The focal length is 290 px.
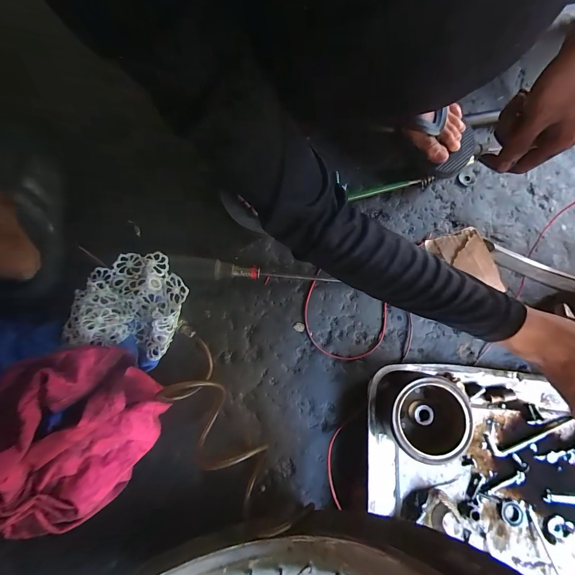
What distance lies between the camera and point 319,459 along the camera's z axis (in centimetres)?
42.3

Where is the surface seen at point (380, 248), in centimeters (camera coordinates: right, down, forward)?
(8.8, -3.7, 27.8)

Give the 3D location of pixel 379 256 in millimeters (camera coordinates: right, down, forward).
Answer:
(86, -29, 275)

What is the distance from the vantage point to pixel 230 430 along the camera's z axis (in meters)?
0.421

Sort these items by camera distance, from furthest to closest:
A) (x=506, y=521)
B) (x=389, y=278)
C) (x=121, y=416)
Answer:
(x=506, y=521)
(x=121, y=416)
(x=389, y=278)

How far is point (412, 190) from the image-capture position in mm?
502

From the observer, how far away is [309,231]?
0.271 metres

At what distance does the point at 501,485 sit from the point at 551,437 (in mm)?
101

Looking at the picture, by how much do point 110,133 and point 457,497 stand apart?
0.910m

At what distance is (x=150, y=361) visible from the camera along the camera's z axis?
1.404 ft

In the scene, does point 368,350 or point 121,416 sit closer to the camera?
point 121,416

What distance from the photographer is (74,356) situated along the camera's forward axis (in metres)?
0.375

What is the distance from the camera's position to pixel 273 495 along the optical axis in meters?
0.409

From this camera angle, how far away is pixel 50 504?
35.0 cm

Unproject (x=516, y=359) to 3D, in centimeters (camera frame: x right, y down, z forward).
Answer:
(35.1, 11.1, 45.1)

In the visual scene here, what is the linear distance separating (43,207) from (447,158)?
614 millimetres

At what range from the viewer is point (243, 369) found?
445 millimetres

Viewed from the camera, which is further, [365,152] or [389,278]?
[365,152]

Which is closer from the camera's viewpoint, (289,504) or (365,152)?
(289,504)

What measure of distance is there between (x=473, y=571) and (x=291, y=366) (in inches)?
11.00

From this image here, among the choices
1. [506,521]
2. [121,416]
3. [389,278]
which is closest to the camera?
[389,278]

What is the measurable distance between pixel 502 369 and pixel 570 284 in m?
0.147

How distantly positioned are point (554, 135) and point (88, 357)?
0.578 m
